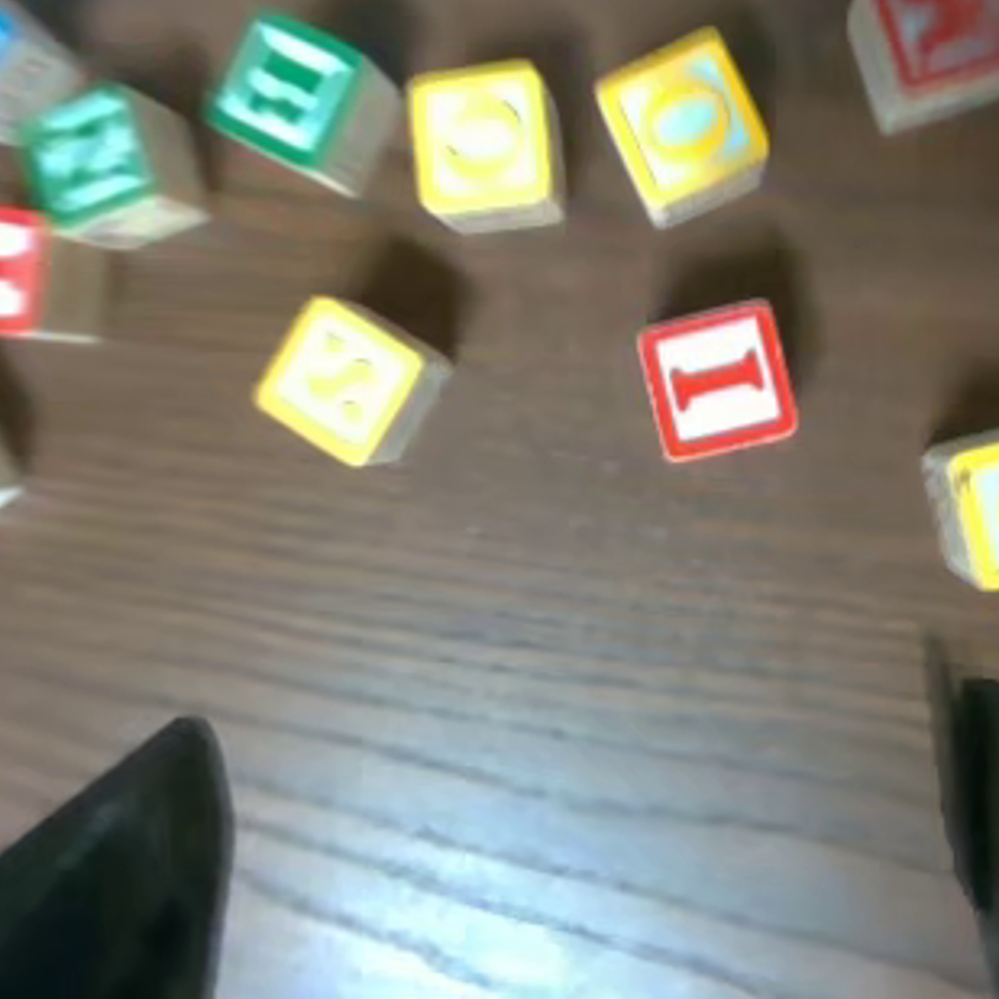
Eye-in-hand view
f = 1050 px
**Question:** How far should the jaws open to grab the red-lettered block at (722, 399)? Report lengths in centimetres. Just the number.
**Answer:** 3.0

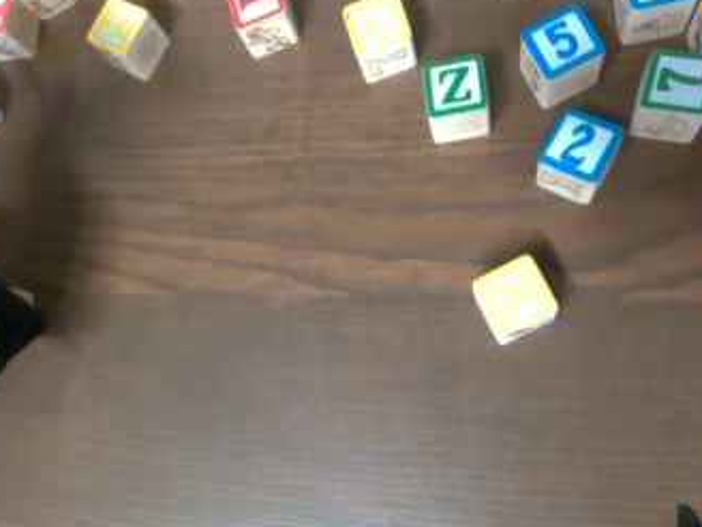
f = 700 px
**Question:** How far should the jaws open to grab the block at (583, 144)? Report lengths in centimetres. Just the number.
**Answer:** 3.1

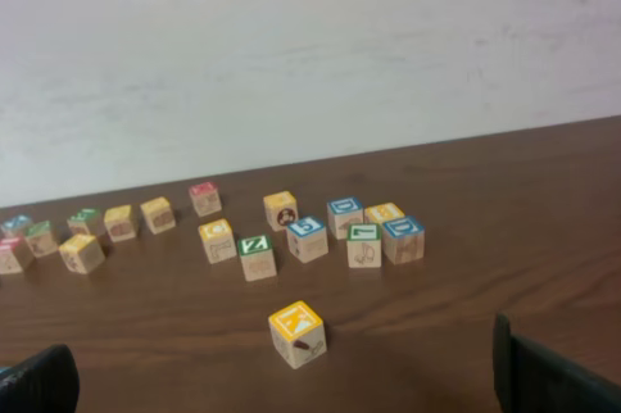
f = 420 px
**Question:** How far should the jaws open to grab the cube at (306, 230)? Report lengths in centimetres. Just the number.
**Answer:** 4.0

